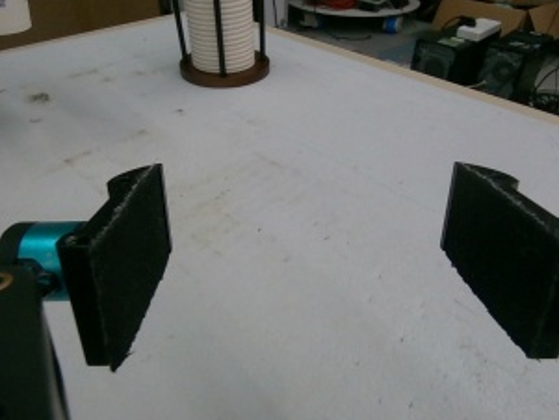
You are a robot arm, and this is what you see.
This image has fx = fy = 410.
**So how far away from us is the spot at (429, 292) in this picture in millimetres?**
229 millimetres

**Quick one: depth of the spot at (103, 344) in millimetres?**
76 millimetres

**Is it the case that the spot at (299, 132) is closer to the camera than the spot at (169, 352)?**
No

**Work out whether the spot at (476, 307) or the spot at (415, 99) is the more distant one.**
The spot at (415, 99)

